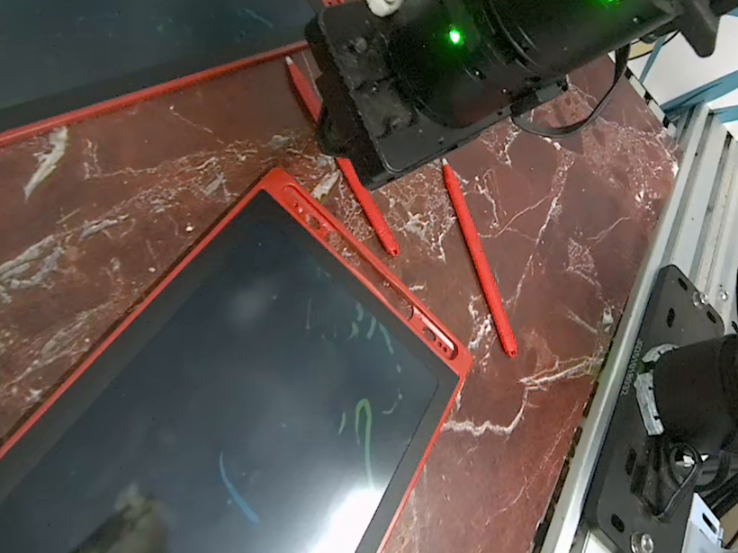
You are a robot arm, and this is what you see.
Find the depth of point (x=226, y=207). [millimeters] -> around 300 millimeters
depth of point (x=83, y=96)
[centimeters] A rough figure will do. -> around 28 centimeters
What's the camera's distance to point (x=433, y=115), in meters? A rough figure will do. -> around 0.24 meters
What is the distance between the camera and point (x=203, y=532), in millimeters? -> around 262 millimeters
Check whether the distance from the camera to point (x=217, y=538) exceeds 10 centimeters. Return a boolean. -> true
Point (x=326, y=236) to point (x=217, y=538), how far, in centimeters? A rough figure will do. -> around 13 centimeters
